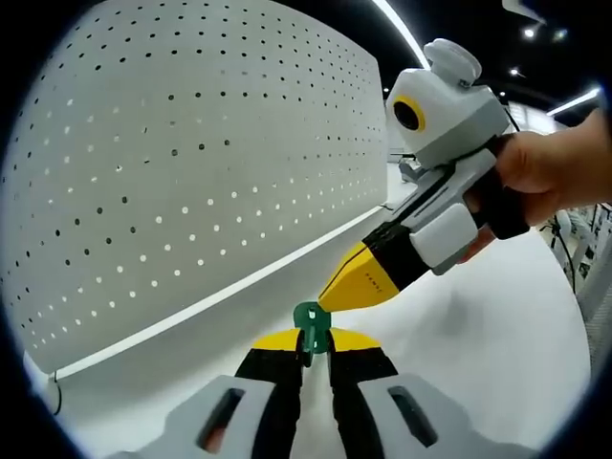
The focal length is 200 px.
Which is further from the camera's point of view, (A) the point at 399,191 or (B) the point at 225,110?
(A) the point at 399,191

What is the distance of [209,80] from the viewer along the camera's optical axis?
0.129 m

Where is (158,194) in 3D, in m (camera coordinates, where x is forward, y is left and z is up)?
(0.128, 0.125, 0.032)

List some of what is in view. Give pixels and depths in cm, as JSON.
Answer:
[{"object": "pegboard", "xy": [191, 163], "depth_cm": 14.4}, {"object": "small green hook", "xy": [311, 320], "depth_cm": 11.4}]

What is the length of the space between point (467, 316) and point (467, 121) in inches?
6.24

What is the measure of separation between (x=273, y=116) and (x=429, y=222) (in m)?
0.192

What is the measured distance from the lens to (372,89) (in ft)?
1.074

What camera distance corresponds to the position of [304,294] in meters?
0.198

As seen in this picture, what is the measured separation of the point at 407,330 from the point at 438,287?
7.2 centimetres

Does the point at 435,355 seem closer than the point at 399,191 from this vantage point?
Yes

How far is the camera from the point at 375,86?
0.334 metres

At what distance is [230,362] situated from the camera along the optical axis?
4.77 inches

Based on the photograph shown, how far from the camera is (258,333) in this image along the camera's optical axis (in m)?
0.151

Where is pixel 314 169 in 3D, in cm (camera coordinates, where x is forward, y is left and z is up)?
(25.7, -0.4, 8.4)

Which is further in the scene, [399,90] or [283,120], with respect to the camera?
[283,120]

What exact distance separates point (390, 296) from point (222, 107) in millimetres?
202

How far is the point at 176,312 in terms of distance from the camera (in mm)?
155

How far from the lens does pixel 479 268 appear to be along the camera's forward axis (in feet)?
0.617
